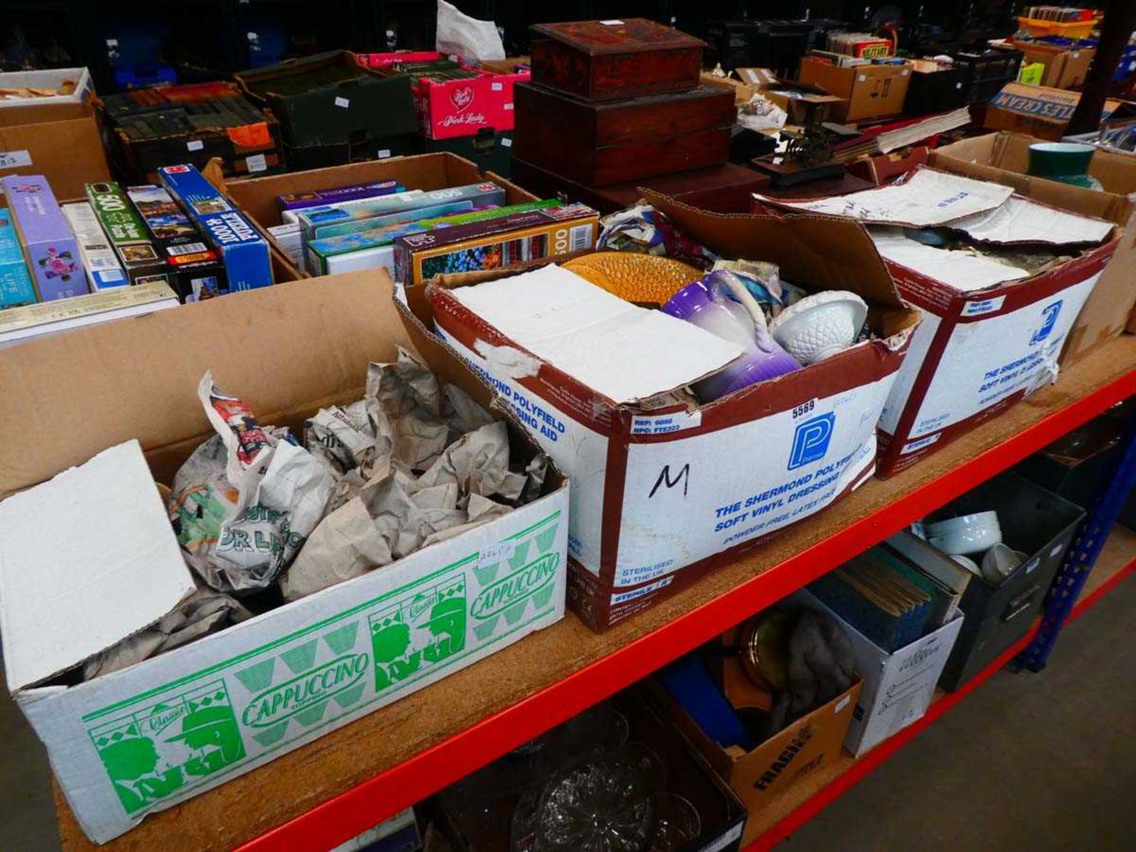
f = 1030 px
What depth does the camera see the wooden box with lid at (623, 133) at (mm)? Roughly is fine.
1571 millimeters.

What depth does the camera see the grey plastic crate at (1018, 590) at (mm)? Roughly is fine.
1614 millimeters.

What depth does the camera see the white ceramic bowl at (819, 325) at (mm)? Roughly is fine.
1016 millimeters.

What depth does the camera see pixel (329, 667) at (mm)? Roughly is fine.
869 millimeters.

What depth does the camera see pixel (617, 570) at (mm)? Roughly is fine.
970 millimeters.

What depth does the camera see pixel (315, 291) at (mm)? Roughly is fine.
1132 millimeters.

